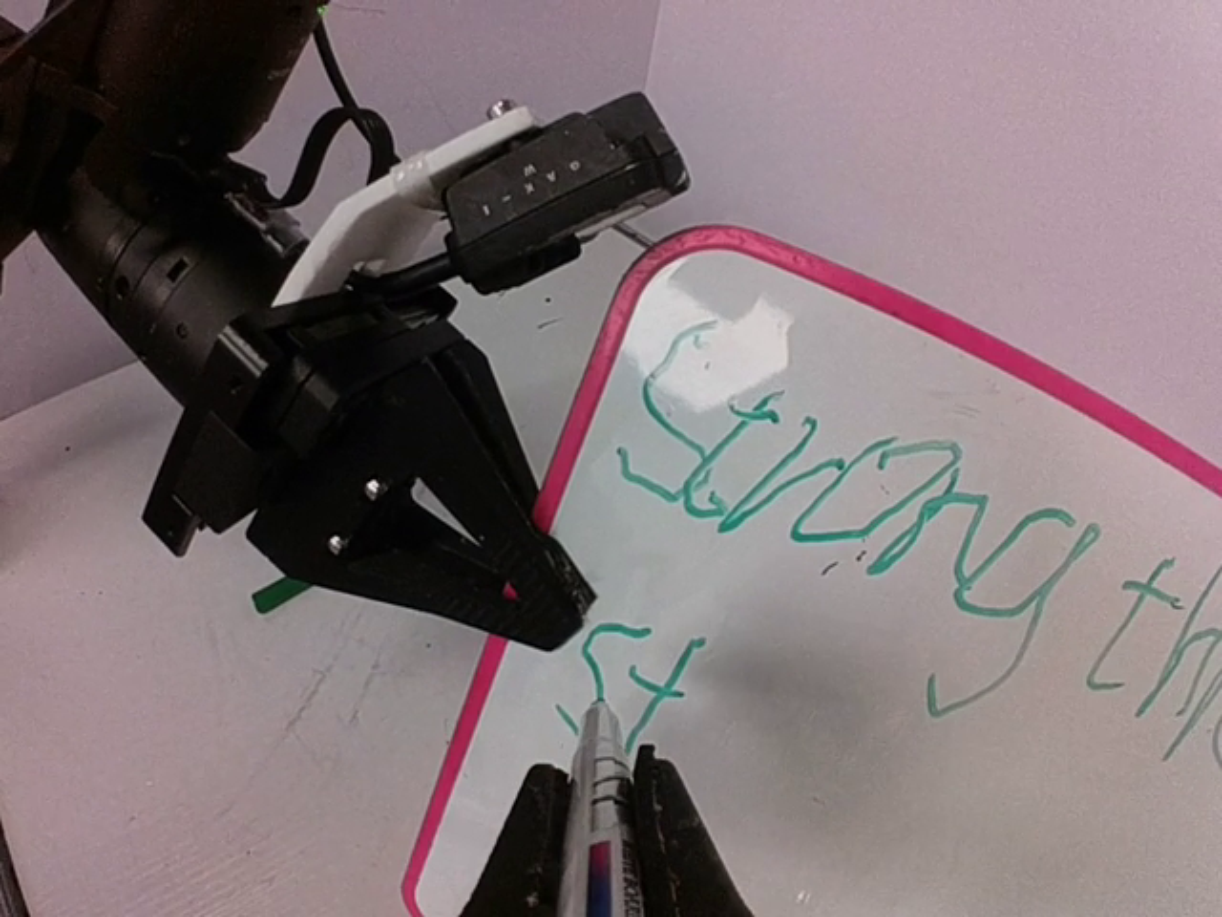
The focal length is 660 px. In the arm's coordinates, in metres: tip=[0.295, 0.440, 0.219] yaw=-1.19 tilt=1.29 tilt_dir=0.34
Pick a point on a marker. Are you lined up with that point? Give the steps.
Marker: pixel (600, 883)
Spot straight below the gripper: (611, 790)
Gap right in the picture ≈ -0.006 m
Gap up in the picture ≈ -0.020 m
Picture right, in the arm's axes = (cos(yaw), sin(yaw)) = (cos(-1.19), sin(-1.19)) = (0.372, -0.928)
Picture up, in the arm's axes = (-sin(yaw), cos(yaw)) = (0.928, 0.372)
Move = gap right · picture right + gap up · picture up = -0.006 · (0.372, -0.928) + (-0.020) · (0.928, 0.372) = (-0.021, -0.002) m
New position = tip + move = (0.295, 0.440) + (-0.021, -0.002) = (0.274, 0.438) m
Distance to move = √((-0.021)² + (-0.002)²) = 0.021 m
Lined up (within 0.02 m)? 0.021 ≥ 0.02, so no
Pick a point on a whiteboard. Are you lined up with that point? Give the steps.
Whiteboard: pixel (902, 572)
Spot straight below the gripper: (611, 790)
Gap right in the picture ≈ 0.071 m
Gap up in the picture ≈ 0.053 m
Picture right, in the arm's axes = (cos(yaw), sin(yaw)) = (cos(-1.19), sin(-1.19)) = (0.372, -0.928)
Picture up, in the arm's axes = (-sin(yaw), cos(yaw)) = (0.928, 0.372)
Move = gap right · picture right + gap up · picture up = 0.071 · (0.372, -0.928) + 0.053 · (0.928, 0.372) = (0.076, -0.046) m
New position = tip + move = (0.295, 0.440) + (0.076, -0.046) = (0.371, 0.394) m
Distance to move = √(0.076² + (-0.046)²) = 0.089 m
Lined up (within 0.02 m)? 0.089 ≥ 0.02, so no
